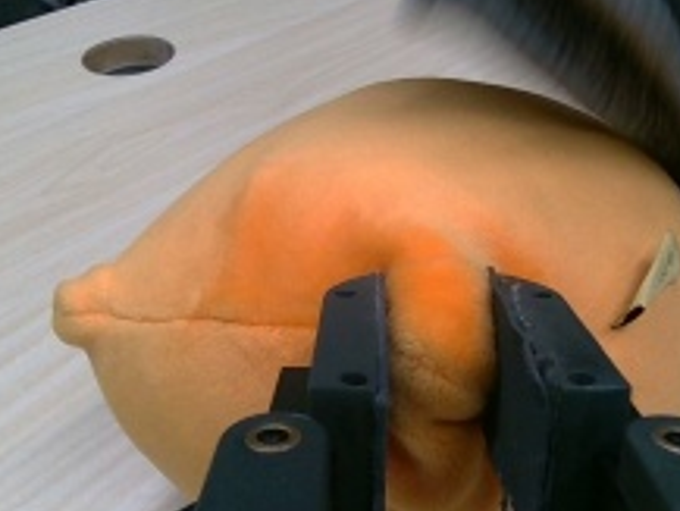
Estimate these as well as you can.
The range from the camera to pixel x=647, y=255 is 11.9cm.
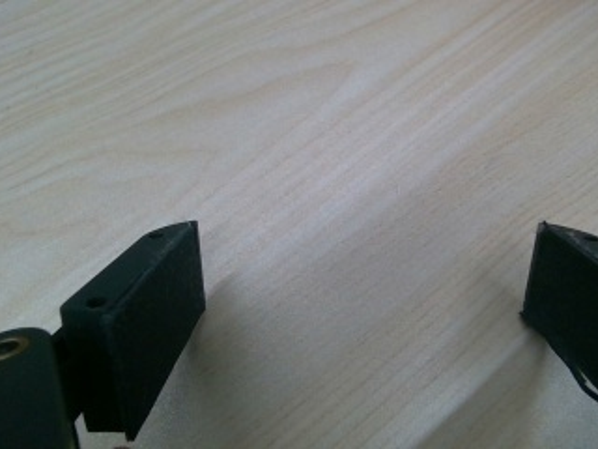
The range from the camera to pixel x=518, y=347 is 9.6cm.
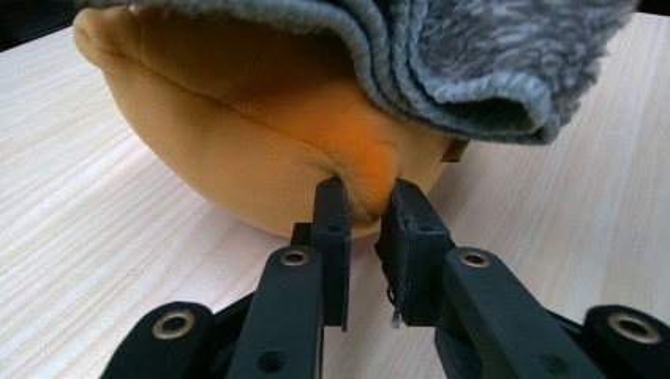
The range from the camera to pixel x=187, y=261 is 15.6cm.
